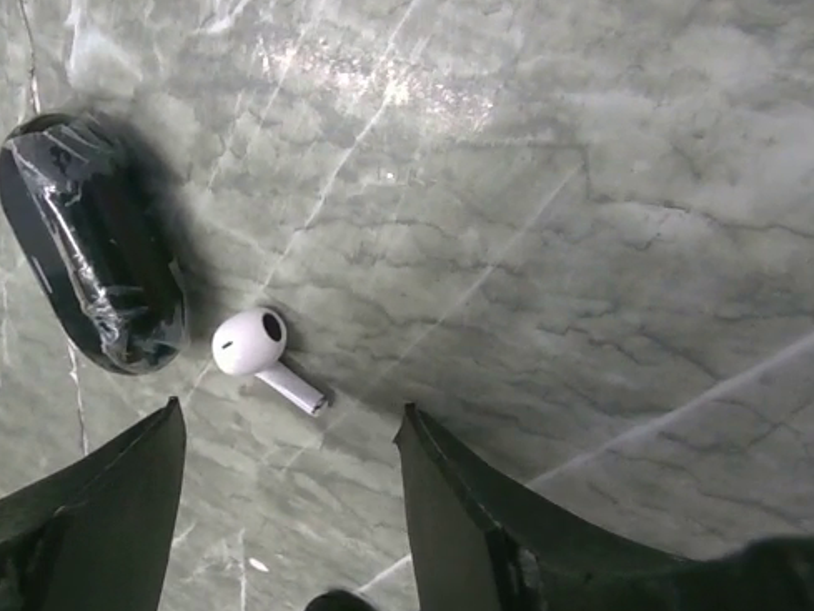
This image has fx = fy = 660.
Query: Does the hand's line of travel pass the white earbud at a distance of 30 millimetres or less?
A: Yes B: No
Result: A
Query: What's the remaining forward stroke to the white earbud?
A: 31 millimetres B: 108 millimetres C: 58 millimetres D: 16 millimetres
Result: D
